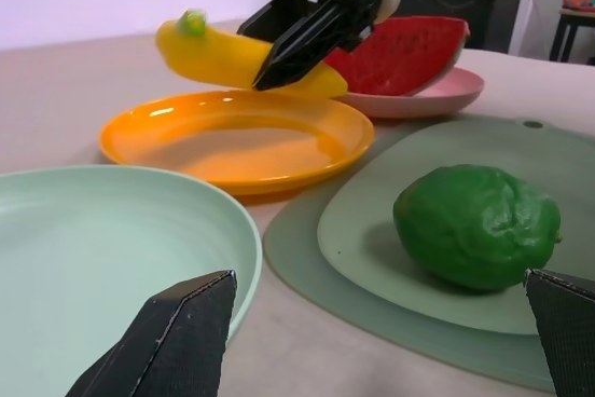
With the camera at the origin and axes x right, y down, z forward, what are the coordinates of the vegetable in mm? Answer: (50, -10, 165)
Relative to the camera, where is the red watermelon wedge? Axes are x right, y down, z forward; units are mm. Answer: (62, -188, 404)
